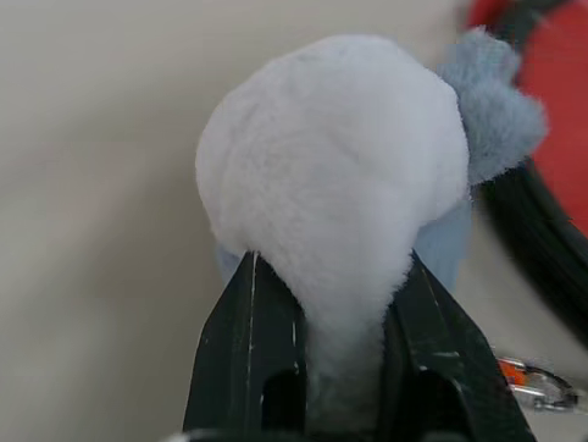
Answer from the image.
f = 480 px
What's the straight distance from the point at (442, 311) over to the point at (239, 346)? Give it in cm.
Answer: About 2.8cm.
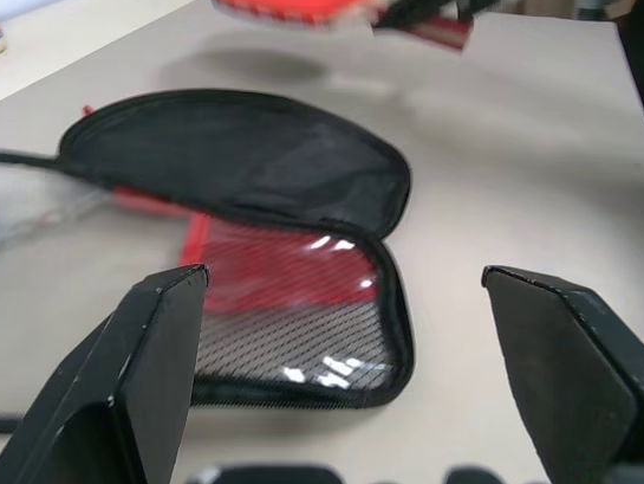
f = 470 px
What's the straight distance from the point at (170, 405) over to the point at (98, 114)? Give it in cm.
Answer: About 40.8cm.
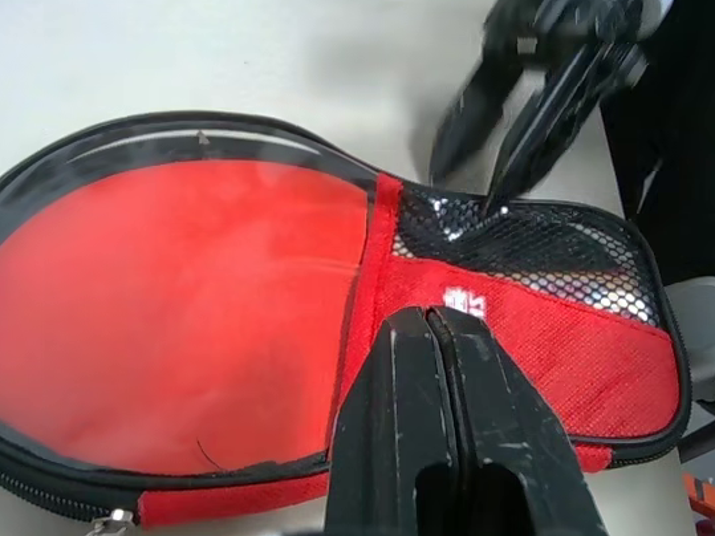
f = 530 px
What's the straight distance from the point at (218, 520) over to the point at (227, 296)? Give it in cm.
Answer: About 8.2cm.
